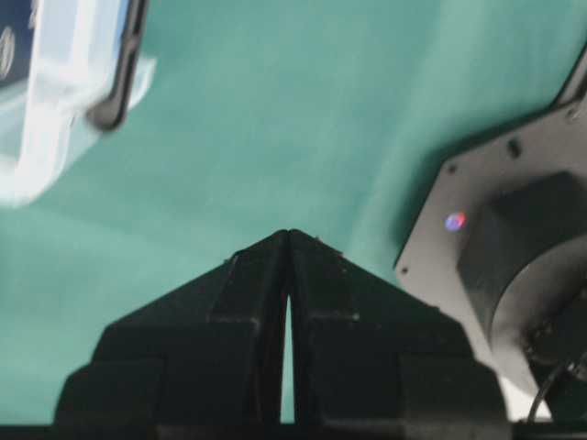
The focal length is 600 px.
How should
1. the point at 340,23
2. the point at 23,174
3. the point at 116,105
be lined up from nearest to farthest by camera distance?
the point at 23,174 < the point at 116,105 < the point at 340,23

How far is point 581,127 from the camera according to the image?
0.370 meters

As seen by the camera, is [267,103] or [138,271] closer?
[267,103]

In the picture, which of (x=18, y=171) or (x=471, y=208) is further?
(x=471, y=208)

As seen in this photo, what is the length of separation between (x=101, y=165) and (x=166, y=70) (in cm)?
8.4

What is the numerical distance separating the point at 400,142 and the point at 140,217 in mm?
193

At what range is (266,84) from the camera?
1.275 feet

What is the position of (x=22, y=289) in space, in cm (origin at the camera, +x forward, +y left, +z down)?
(46.7, 21.0, 4.8)

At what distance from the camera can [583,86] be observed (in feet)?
1.207

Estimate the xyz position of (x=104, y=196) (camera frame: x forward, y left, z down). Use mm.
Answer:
(429, 134, -23)

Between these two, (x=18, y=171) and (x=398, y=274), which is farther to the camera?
(x=398, y=274)

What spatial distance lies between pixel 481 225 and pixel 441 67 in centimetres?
10.5

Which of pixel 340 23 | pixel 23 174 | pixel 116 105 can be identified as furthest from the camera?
pixel 340 23

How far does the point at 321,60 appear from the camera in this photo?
0.380 metres

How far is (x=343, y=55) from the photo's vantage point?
378 millimetres

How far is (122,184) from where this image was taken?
0.424 m

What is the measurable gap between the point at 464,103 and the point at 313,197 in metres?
0.119

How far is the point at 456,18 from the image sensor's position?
1.196ft

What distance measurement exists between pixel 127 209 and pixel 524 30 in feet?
0.954

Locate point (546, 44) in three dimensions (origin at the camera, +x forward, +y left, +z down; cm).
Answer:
(36.7, -15.8, -11.3)

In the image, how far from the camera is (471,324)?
43.4 centimetres

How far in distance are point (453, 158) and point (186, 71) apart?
0.592 ft

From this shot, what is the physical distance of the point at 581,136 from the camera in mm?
372
